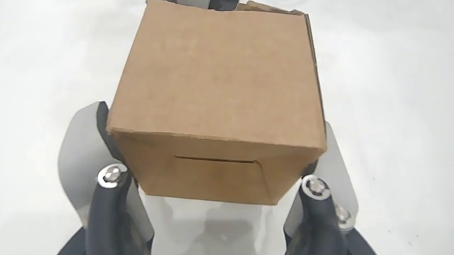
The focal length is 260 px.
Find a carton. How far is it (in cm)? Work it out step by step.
Location: (221, 75)
Endpoints: (115, 94), (323, 115)
Span in the image = √((323 − 115)² + (115 − 94)²) = 209 px
Actual span ≈ 7.7 cm
Depth = focal length × actual span / span in the image = 260 × 7.7 / 209 = 9.6 cm
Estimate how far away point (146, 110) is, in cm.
8.9
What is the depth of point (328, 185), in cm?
9.2
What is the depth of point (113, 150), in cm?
9.4
